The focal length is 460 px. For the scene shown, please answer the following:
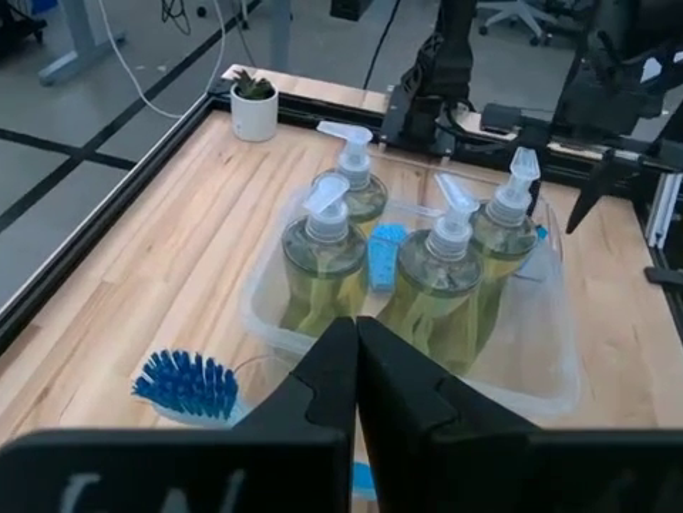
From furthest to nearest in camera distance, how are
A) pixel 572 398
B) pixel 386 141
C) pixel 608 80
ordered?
pixel 386 141
pixel 608 80
pixel 572 398

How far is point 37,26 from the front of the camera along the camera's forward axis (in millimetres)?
2755

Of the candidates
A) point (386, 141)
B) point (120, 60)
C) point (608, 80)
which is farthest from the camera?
point (120, 60)

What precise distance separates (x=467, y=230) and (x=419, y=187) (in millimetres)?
430

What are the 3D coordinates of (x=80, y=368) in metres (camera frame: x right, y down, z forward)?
(-0.262, 0.112, 0.443)

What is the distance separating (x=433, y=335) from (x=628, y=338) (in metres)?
0.34

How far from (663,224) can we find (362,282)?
1.940 feet

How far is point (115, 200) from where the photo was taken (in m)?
0.60

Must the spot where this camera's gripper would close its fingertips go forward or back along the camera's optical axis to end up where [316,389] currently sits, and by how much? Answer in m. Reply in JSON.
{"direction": "back", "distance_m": 0.041}

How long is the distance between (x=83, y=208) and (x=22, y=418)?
5.335 feet

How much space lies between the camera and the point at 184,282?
1.760 feet

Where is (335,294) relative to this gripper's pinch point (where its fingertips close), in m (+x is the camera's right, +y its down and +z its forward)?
(-0.009, 0.007, 0.218)

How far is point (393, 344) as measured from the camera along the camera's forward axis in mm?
90

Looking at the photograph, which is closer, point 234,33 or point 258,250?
point 258,250

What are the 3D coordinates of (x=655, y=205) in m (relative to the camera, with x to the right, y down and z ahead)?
(0.471, -0.076, 0.716)

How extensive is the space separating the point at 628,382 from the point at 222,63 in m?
2.89

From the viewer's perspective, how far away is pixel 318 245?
12.41 inches

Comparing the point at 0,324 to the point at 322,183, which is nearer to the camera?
the point at 322,183

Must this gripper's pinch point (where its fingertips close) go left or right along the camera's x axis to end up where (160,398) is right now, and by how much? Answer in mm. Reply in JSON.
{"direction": "left", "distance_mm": 119}

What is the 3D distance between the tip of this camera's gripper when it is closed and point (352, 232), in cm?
22.1

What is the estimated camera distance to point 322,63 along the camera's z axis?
9.651ft

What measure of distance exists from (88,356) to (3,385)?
3.06 inches

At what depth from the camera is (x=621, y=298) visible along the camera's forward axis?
61.9cm

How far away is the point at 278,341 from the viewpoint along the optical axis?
325 mm

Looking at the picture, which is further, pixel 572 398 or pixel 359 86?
pixel 359 86

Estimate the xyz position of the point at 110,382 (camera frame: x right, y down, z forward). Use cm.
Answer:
(-22.8, 12.4, 43.9)

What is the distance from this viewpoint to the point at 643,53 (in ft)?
1.28
